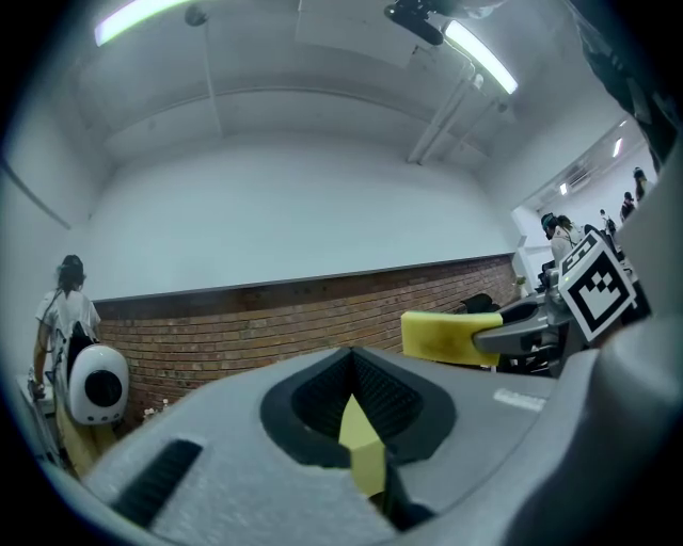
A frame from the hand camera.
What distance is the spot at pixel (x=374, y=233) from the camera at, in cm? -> Its depth is about 117.9 centimeters.
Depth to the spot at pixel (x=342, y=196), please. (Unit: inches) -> Somewhere near 48.1 inches.
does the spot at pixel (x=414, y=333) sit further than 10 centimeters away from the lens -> yep
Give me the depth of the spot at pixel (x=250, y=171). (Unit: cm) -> Maybe 108.6 centimeters.
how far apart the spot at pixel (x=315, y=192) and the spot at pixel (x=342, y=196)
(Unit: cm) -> About 21.4 centimeters.
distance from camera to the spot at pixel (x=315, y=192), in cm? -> Looks like 116.8 centimeters.
